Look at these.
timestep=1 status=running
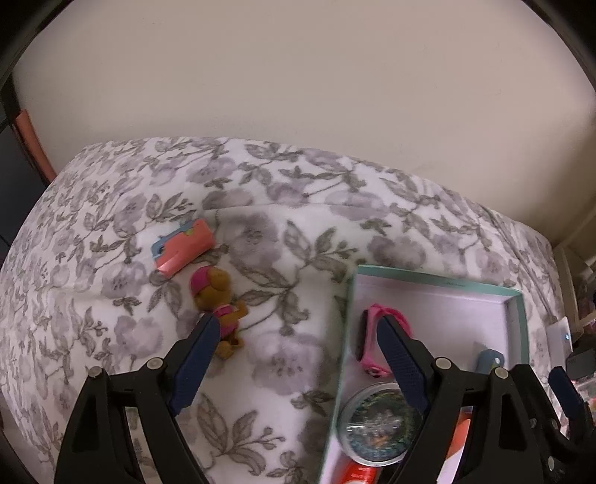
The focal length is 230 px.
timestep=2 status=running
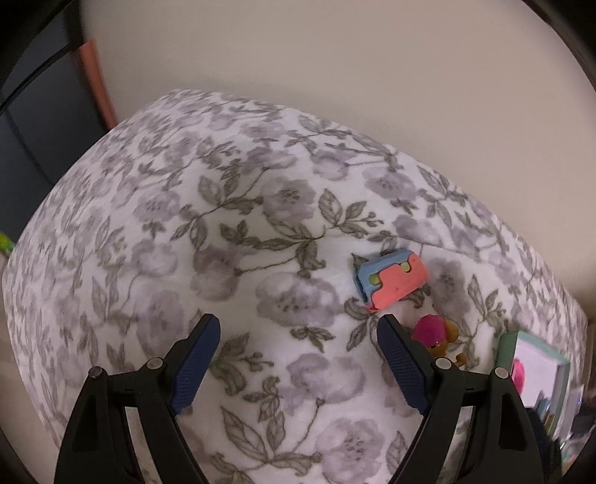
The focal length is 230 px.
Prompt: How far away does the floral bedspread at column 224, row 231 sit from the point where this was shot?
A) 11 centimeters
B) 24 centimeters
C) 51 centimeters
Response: B

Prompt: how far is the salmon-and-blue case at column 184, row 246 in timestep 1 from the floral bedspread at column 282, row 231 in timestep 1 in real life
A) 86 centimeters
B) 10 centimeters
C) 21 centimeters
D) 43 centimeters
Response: B

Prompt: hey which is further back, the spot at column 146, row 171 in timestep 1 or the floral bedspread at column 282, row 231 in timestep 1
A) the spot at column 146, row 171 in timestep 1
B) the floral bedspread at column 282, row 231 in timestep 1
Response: A

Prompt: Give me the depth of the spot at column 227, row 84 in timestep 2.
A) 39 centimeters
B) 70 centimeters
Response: A

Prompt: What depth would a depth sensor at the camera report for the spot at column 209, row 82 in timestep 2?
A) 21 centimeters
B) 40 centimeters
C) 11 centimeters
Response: B

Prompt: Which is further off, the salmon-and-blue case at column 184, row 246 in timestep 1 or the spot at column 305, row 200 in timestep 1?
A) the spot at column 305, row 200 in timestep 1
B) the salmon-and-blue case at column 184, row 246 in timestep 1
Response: A

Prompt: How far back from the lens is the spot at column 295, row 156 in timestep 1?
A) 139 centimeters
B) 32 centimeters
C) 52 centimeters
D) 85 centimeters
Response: B

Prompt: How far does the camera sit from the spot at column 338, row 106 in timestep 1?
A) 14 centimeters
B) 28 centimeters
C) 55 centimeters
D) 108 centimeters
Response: B

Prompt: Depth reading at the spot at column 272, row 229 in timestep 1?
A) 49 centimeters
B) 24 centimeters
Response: B

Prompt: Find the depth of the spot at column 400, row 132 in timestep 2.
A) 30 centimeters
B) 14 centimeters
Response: A

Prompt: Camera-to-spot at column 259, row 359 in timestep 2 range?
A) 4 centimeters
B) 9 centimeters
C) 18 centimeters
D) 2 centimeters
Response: C

